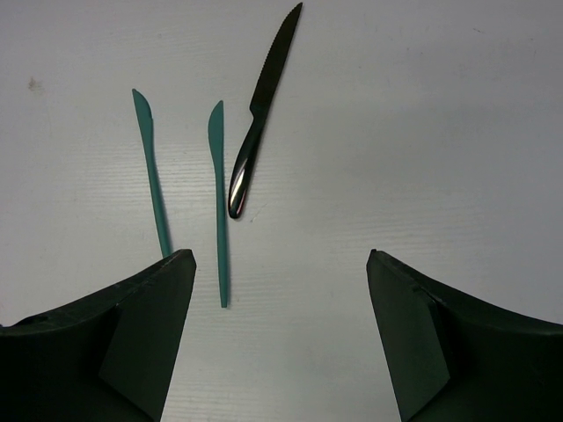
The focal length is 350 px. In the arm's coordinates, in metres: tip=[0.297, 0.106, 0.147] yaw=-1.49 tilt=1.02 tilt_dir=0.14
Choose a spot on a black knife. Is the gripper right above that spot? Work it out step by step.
Black knife: pixel (273, 69)
Spot straight below the gripper: (300, 262)
Gap right in the image ~ -0.023 m
Gap up in the image ~ 0.176 m
Image right, in the arm's axes = (cos(yaw), sin(yaw)) = (cos(-1.49), sin(-1.49)) = (0.081, -0.997)
Image up, in the arm's axes = (-sin(yaw), cos(yaw)) = (0.997, 0.081)
Move = gap right * image right + gap up * image up = -0.023 * (0.081, -0.997) + 0.176 * (0.997, 0.081) = (0.174, 0.037) m
Goal = tip + move = (0.297, 0.106) + (0.174, 0.037) = (0.471, 0.143) m
Distance to move = sqrt(0.174**2 + 0.037**2) = 0.178 m
Lined up (within 0.02 m)? 0.178 >= 0.02, so no
